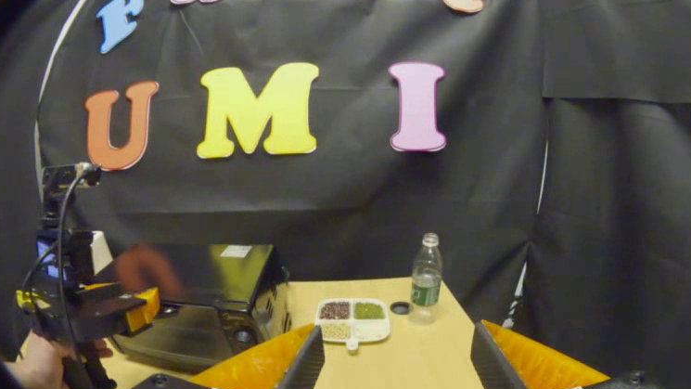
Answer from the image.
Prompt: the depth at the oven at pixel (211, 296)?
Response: 36.8 cm

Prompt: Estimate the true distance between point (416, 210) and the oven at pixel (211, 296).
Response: 62.4 cm

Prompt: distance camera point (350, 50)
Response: 78.3 cm

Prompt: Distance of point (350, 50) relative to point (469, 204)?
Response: 63.9 cm

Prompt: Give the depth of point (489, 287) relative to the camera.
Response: 89.6 cm

